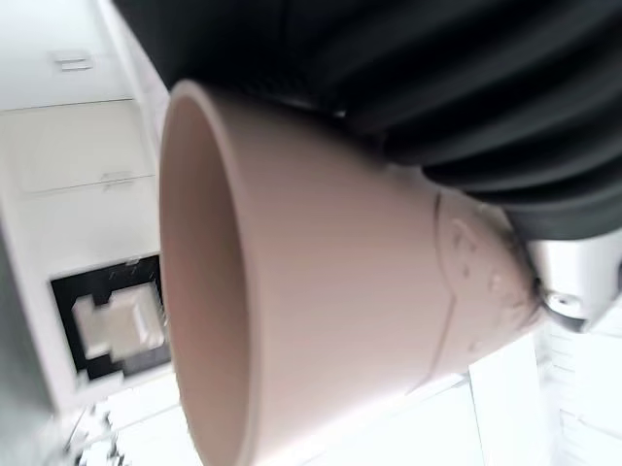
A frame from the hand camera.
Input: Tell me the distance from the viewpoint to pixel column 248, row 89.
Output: about 7.0 centimeters
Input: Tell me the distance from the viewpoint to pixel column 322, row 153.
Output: about 6.4 centimeters
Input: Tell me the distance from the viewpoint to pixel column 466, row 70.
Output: about 5.0 centimeters
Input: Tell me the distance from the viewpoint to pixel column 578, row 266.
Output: about 8.3 centimeters
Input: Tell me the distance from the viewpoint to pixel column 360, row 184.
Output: about 6.7 centimeters
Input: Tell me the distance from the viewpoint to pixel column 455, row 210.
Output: about 8.2 centimeters
